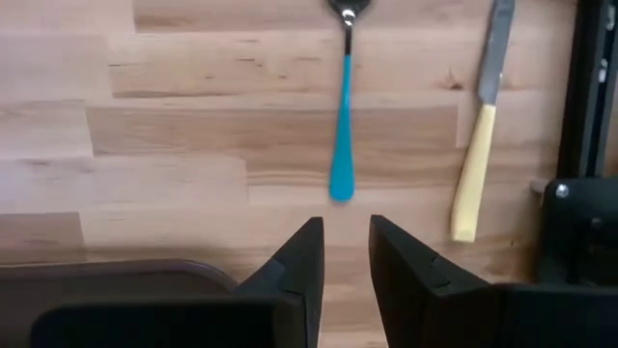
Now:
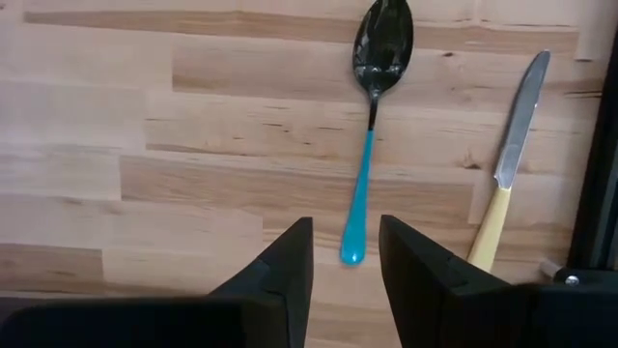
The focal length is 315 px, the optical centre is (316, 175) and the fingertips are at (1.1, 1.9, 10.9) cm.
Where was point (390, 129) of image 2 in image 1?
[368, 54]
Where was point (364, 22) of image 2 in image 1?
out of view
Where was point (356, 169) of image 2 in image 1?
[337, 101]
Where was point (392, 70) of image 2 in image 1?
out of view
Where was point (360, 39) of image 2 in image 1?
out of view
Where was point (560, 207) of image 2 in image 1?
[545, 122]
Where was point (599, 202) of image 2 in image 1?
[583, 110]
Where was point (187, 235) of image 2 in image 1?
[168, 187]
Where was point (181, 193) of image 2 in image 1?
[156, 143]
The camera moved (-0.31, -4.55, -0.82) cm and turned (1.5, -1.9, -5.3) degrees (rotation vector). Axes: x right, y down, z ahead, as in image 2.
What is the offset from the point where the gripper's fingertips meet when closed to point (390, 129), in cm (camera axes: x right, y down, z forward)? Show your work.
Match in image 1: (368, 54)
Lens distortion: small
With the camera's turn undone = (368, 54) rotated by (-1.5, 1.9, 5.3) degrees = (389, 68)
Parallax in y = 68 - 129 = -61 px
Pixels from centre = 68 - 175 = -107 px
Depth = (focal length * move down - pixels from centre * move ahead) / parallax = (315 * (-4.55) - (-107) * (-0.82)) / (-61) = (-1433.25 - 87.74) / (-61) = -1520.99 / (-61) = 24.9 cm
Right of the camera = (x - centre x) * depth / focal length = (390 - 316) * 24.9 / 315 = 5.8 cm
Down from the camera = (y - centre y) * depth / focal length = (129 - 175) * 24.9 / 315 = -3.6 cm
Offset = (right, down, depth) - fingertips = (5.8, -3.6, 24.9) - (1.1, 1.9, 10.9) = (4.7, -5.5, 14.0) cm
Would the fingertips close on that exact spot? no
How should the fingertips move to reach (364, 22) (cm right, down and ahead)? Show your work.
Match in image 1: out of view, so can't triangulate
Depth by eye: about 21.4 cm
Right of the camera = (x - centre x) * depth / focal length = (364 - 316) * 21.4 / 315 = 3.3 cm
Down from the camera = (y - centre y) * depth / focal length = (22 - 175) * 21.4 / 315 = -10.4 cm
Offset = (right, down, depth) - fingertips = (3.3, -10.4, 21.4) - (1.1, 1.9, 10.9) = (2.2, -12.3, 10.5) cm
Would the fingertips close on that exact spot? no
